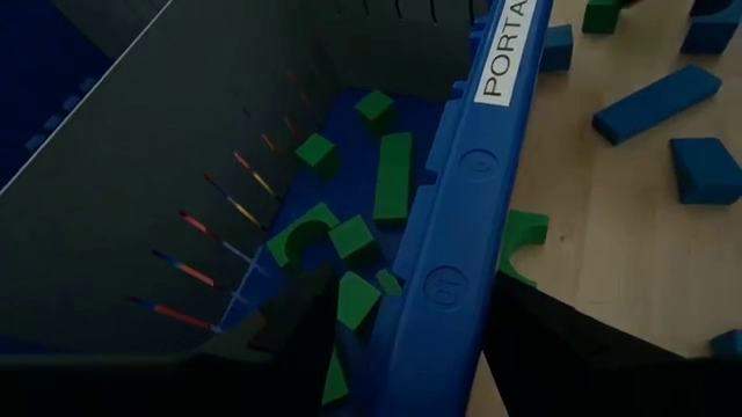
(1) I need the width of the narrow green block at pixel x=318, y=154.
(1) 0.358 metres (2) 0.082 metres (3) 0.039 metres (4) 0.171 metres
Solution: 3
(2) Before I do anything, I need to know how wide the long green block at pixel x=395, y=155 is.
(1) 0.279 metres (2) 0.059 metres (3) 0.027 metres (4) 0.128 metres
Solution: 3
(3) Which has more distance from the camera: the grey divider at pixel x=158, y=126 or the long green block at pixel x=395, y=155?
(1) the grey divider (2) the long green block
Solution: 2
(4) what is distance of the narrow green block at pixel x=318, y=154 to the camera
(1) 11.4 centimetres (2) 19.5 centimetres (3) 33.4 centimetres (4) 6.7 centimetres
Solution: 3
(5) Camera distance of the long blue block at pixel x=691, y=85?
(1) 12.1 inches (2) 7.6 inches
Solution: 1
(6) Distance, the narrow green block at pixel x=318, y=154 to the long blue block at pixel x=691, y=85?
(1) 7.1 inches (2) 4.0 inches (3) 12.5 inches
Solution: 3
